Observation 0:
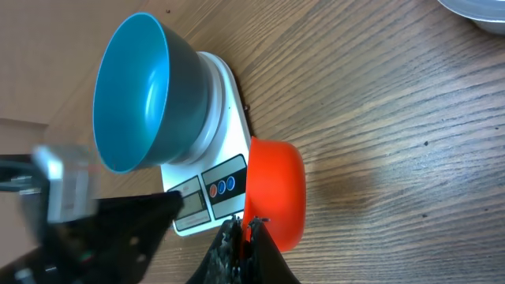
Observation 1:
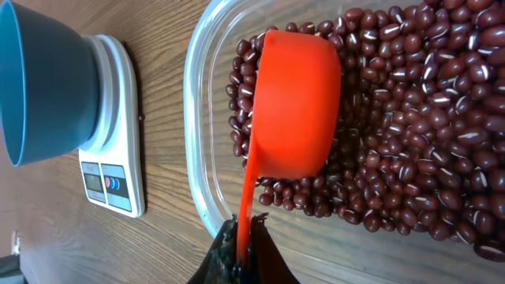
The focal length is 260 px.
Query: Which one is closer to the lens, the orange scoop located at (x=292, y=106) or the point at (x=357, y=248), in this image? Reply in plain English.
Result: Between the orange scoop located at (x=292, y=106) and the point at (x=357, y=248), the one that comes first in depth is the orange scoop located at (x=292, y=106).
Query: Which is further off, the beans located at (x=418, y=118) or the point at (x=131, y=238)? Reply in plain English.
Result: Looking at the beans located at (x=418, y=118) and the point at (x=131, y=238), the one further back is the point at (x=131, y=238).
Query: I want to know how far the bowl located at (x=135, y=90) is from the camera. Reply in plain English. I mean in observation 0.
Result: By my estimate, the bowl located at (x=135, y=90) is 33.8 cm from the camera.
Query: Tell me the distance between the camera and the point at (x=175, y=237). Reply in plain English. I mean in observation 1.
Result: The range from the camera to the point at (x=175, y=237) is 26.3 cm.
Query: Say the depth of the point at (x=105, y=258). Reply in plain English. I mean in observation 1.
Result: The depth of the point at (x=105, y=258) is 38.6 cm.
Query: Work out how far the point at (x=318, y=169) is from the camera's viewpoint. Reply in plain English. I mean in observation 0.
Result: In camera coordinates, the point at (x=318, y=169) has a depth of 23.4 cm.
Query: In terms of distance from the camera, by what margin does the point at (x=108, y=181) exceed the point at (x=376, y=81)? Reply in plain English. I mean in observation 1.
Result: How much farther the point at (x=108, y=181) is than the point at (x=376, y=81) from the camera: 20.9 cm.
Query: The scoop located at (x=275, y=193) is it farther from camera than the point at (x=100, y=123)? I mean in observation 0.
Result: no
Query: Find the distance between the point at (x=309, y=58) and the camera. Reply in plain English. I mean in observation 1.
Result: The range from the camera to the point at (x=309, y=58) is 9.3 cm.
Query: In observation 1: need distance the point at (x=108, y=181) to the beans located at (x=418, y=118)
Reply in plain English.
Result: In the real scene, the point at (x=108, y=181) and the beans located at (x=418, y=118) are separated by 33.2 cm, point to point.
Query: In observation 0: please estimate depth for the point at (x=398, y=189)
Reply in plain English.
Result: The distance from the camera to the point at (x=398, y=189) comes out to 19.3 cm.
